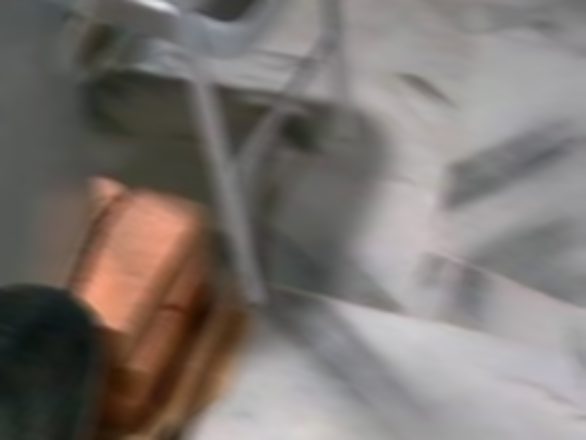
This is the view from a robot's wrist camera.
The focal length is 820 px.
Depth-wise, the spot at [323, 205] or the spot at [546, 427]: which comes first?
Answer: The spot at [546, 427].
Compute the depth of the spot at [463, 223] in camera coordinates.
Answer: Approx. 1213 millimeters.
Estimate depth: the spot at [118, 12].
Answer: Approx. 849 millimeters.
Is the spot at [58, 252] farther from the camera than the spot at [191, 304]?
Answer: Nope.
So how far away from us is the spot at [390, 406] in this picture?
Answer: Approx. 973 millimeters.
